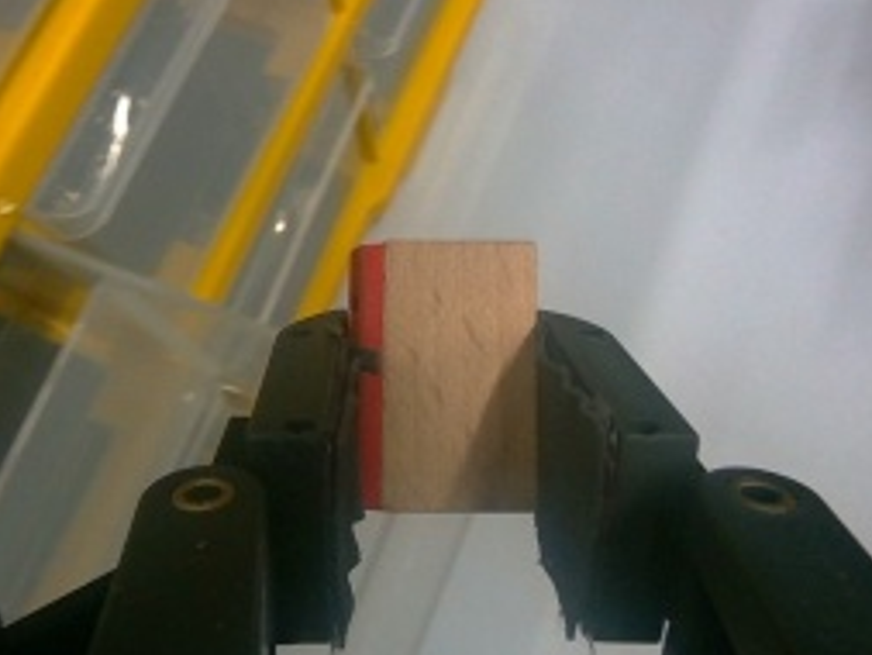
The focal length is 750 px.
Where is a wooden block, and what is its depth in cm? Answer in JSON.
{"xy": [453, 325], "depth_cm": 8.6}
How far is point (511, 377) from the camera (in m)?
0.087
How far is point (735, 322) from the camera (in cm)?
31.9
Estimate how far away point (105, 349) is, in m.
0.151
